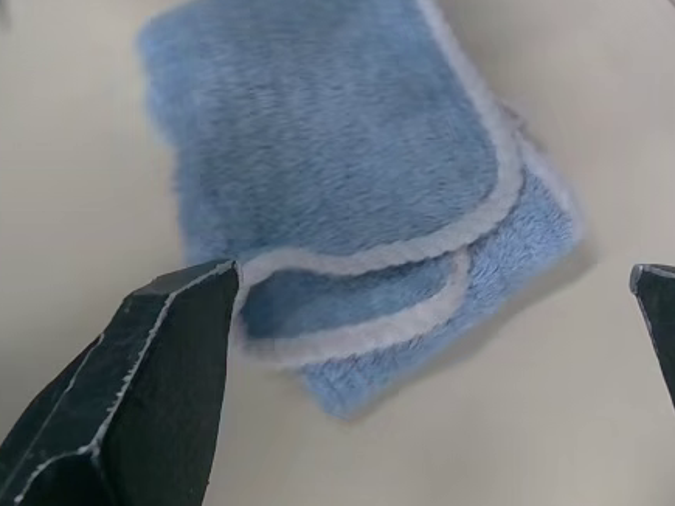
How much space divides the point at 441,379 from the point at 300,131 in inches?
4.30

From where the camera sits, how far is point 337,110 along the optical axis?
0.248 meters

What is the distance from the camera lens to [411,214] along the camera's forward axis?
0.235 m

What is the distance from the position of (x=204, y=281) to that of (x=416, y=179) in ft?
0.537

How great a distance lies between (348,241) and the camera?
22.8 centimetres

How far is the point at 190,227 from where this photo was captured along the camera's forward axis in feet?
0.747

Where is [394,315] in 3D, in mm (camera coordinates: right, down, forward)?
(21, 22, 223)

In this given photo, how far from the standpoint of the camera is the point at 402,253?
0.752 feet

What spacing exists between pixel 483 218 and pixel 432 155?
0.033 metres

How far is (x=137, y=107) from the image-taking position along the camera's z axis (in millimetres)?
245

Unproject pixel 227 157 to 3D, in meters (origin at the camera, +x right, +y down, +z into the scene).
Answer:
(-0.042, -0.037, 0.237)

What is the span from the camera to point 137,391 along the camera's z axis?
6.6 centimetres

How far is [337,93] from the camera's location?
25.0 cm

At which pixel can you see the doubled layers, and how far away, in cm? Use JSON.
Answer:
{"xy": [366, 174], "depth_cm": 23.9}

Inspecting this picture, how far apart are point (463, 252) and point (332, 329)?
0.189 feet
